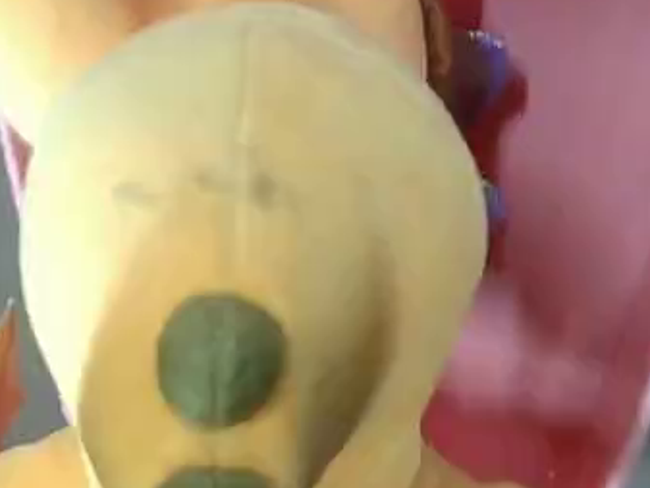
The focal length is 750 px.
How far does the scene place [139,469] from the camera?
4.20 inches

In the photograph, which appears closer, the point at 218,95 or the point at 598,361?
the point at 218,95

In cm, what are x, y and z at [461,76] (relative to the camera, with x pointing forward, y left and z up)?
(28.7, -5.1, 6.3)

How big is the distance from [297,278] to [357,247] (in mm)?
13

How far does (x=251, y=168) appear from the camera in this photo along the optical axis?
0.121 metres

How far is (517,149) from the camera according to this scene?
303 millimetres

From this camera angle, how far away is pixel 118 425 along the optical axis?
4.35 inches

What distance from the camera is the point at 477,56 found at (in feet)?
0.942

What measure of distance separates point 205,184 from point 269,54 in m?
0.029

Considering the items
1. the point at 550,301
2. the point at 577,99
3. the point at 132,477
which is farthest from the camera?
the point at 550,301

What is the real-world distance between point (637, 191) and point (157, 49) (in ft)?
0.708

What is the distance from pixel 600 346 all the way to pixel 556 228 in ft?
0.196

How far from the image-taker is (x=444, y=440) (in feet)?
1.208

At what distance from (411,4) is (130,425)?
0.452 ft

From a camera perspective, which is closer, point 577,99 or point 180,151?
point 180,151

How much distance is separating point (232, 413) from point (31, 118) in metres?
0.102

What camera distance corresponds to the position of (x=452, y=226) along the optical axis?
0.458 ft

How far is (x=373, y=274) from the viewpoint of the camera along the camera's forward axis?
126mm

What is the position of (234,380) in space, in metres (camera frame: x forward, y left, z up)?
(0.108, 0.013, -0.020)

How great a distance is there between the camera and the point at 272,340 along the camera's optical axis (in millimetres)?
112

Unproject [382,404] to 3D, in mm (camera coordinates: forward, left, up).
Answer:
(135, -10, -29)

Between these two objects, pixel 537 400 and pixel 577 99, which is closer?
pixel 577 99

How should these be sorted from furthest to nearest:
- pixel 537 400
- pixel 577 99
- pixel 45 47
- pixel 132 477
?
pixel 537 400 → pixel 577 99 → pixel 45 47 → pixel 132 477
